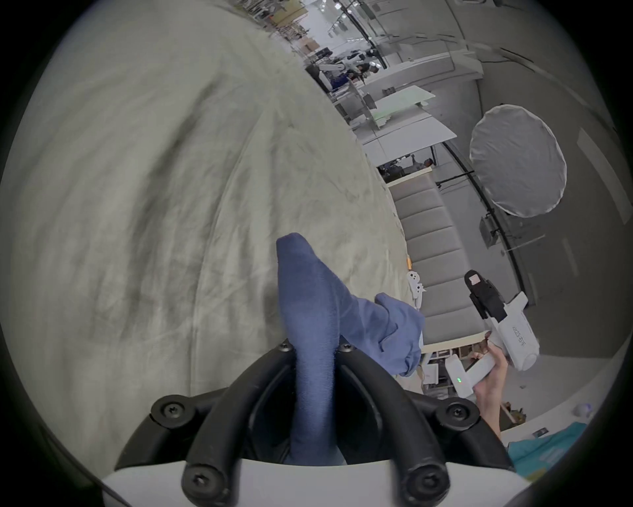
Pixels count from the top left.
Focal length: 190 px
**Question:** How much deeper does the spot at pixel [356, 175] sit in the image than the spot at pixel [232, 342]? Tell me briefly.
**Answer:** by 419mm

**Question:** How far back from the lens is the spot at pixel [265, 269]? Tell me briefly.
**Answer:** 140mm.

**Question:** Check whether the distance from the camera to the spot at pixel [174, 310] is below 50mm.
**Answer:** no

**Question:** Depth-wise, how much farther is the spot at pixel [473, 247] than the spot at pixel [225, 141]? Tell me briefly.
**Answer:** 4850mm farther.

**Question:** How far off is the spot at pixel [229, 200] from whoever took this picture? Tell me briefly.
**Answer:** Somewhere near 126mm.

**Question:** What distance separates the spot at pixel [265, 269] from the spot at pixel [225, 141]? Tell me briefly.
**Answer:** I'd say 118mm.

